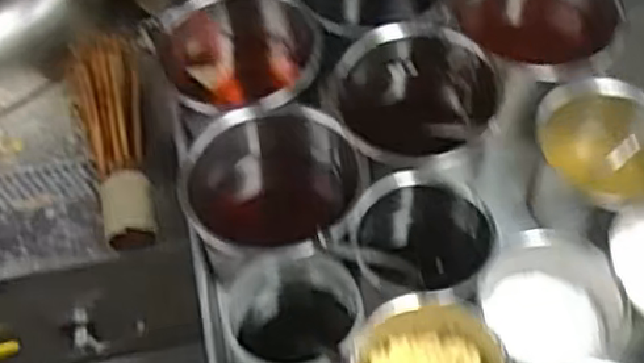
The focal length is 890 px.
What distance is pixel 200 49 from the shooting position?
2.954 ft

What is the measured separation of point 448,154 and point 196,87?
0.279m

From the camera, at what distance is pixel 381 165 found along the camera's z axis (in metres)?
0.782

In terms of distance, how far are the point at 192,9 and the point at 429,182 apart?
29.9cm

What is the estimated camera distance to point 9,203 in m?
0.978

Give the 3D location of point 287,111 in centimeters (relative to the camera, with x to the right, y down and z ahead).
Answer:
(-3.1, -6.5, 82.5)

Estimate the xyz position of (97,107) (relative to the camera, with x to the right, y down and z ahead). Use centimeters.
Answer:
(-23.9, -8.1, 98.0)

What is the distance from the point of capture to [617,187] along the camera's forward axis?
796 mm

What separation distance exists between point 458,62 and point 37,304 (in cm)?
51.6

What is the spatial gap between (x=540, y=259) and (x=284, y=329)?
0.763ft

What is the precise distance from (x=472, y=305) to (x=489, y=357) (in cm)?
4.3

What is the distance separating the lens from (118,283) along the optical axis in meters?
0.962

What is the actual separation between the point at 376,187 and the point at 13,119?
486 mm

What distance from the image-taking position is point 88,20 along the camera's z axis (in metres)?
1.121

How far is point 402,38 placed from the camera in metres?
0.858

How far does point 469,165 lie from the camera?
78.1cm

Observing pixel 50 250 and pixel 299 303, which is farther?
pixel 50 250

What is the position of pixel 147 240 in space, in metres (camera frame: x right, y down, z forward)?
(-0.163, 0.054, 0.866)

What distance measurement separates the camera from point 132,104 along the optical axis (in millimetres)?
977
